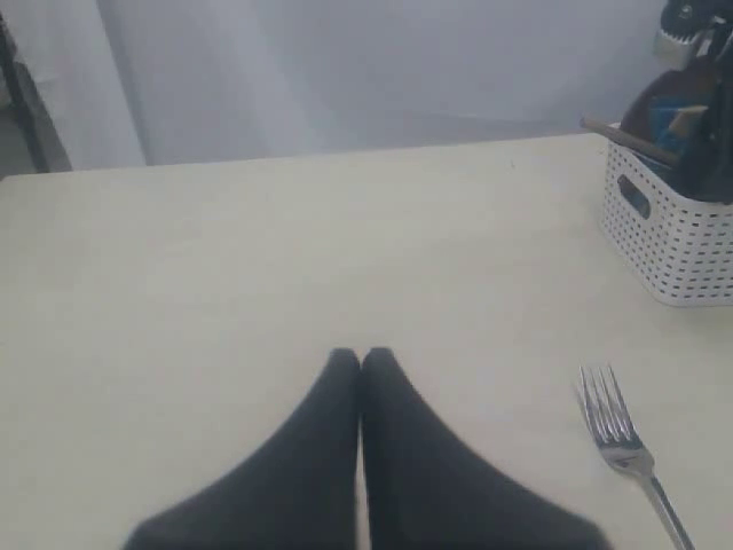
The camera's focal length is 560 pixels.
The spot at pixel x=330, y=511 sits 2 in from the camera.
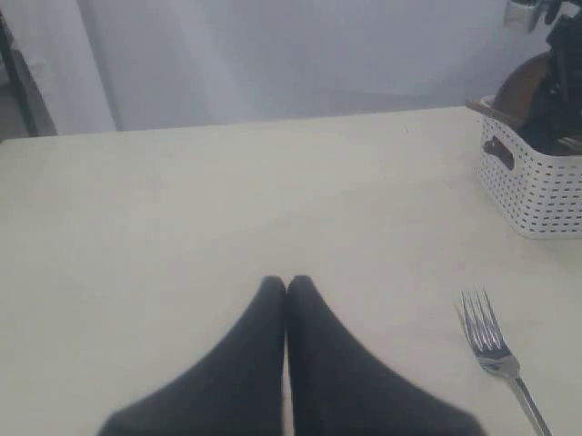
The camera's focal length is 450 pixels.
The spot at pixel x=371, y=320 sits 15 in from the camera.
